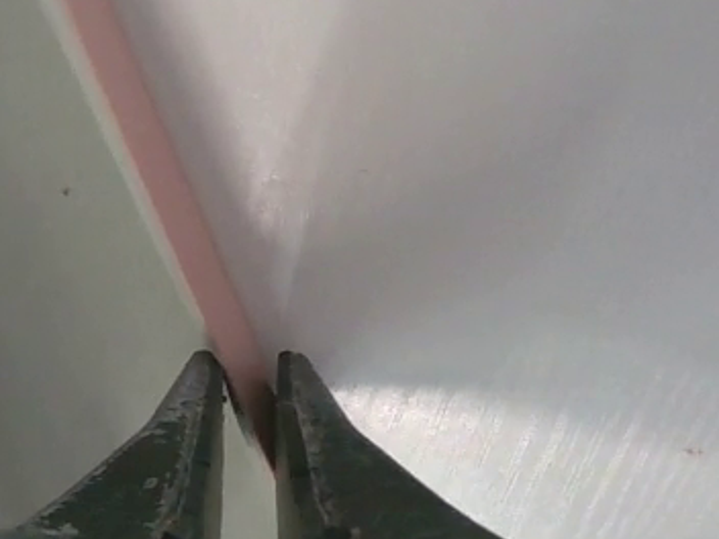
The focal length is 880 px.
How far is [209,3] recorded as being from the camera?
0.126m

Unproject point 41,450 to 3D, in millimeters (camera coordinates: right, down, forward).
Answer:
(-61, 35, 163)

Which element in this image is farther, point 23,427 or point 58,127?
point 23,427

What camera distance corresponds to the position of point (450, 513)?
0.083 m

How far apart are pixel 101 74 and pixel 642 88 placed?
0.077m

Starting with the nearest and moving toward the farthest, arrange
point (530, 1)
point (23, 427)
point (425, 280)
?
point (530, 1) < point (425, 280) < point (23, 427)

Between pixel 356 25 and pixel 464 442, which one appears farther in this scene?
pixel 464 442

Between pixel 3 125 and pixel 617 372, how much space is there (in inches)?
4.15

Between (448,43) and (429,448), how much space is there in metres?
0.069

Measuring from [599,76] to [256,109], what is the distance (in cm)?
4.9

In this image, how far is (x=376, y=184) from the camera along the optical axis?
0.441ft

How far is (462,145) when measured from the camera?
130 millimetres

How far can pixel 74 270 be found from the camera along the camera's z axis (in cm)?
14.6

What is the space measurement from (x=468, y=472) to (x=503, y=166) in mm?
56

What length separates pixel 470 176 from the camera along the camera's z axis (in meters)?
0.132

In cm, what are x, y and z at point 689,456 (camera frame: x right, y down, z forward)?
(5.2, 3.0, 14.6)

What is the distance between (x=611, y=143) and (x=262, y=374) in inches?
2.61

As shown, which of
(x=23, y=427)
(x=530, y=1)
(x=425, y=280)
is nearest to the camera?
(x=530, y=1)

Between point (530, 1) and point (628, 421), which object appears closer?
point (530, 1)

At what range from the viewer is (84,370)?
0.155 meters

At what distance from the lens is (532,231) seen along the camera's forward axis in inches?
5.27

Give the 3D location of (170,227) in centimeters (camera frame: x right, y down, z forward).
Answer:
(-3.0, -0.7, 13.7)

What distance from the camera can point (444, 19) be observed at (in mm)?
122
